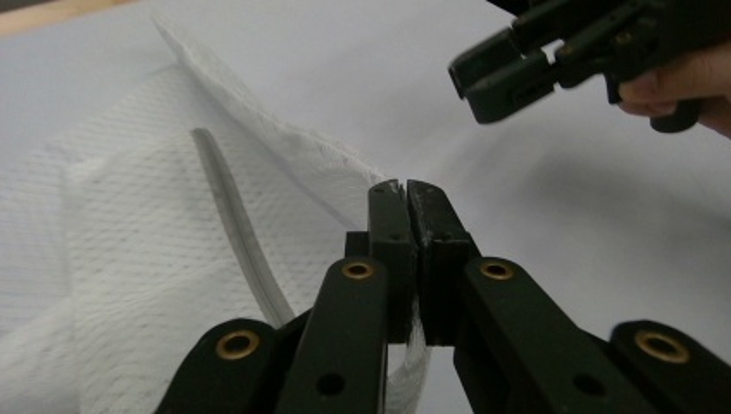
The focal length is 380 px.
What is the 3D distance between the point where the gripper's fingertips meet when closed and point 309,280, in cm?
10.6

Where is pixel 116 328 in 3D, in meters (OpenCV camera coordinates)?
(-0.113, 0.055, 0.168)

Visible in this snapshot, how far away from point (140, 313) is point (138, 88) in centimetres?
17.0

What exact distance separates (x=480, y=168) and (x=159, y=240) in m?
0.217

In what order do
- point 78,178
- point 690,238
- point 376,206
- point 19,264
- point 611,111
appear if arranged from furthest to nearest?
point 611,111, point 690,238, point 78,178, point 19,264, point 376,206

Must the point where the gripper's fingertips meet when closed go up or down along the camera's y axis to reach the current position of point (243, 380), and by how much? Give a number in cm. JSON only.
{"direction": "down", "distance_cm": 2.2}

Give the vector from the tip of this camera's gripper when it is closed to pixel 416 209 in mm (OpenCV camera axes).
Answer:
(3, -1, -17)

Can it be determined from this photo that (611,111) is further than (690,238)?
Yes

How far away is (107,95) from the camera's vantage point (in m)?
0.257

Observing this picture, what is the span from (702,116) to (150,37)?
39.3 centimetres

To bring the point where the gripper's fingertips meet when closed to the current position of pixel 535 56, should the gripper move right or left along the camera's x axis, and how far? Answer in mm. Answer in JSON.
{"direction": "right", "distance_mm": 71}

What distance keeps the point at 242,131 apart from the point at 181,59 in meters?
0.091

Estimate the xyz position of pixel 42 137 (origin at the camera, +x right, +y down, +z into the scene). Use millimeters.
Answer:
(-196, -43, 225)

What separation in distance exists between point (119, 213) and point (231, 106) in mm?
99

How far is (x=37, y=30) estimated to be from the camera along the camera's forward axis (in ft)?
0.940

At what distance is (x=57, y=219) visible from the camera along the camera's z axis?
0.197 metres

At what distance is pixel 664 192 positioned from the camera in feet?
0.995

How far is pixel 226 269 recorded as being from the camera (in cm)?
19.7

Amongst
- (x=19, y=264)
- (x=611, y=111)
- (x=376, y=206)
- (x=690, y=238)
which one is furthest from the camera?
(x=611, y=111)

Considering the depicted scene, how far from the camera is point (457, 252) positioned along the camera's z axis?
79 mm

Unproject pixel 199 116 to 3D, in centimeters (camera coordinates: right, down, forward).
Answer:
(-11.5, -6.3, 25.8)

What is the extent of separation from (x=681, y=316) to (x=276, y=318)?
251mm

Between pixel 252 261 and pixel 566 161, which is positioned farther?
pixel 566 161

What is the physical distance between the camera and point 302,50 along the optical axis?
12.83 inches

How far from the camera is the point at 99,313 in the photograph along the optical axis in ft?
0.564

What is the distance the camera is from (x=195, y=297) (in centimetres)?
18.5

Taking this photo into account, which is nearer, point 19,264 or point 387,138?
point 19,264
